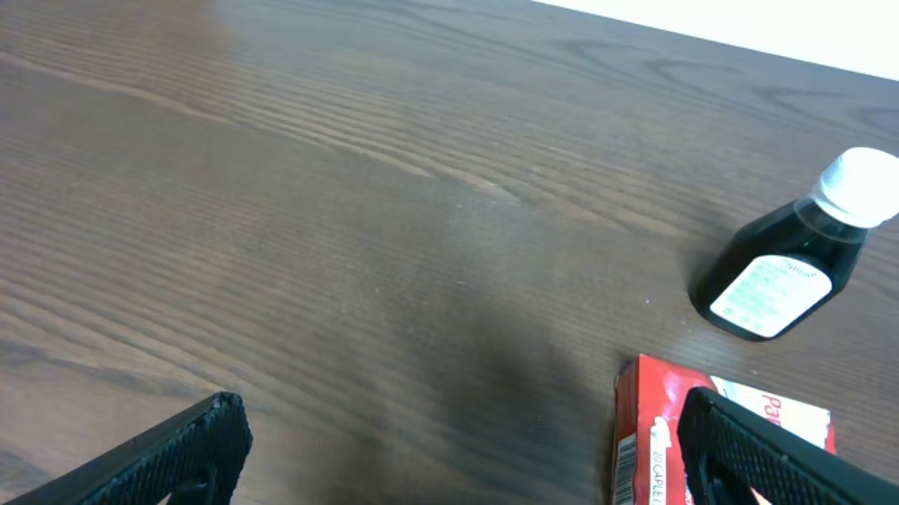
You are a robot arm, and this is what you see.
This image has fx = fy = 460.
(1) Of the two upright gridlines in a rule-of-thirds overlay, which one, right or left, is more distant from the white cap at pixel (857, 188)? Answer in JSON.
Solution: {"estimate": "left"}
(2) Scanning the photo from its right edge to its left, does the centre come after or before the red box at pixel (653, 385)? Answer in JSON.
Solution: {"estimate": "after"}
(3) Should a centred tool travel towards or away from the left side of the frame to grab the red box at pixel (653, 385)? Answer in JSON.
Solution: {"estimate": "away from"}
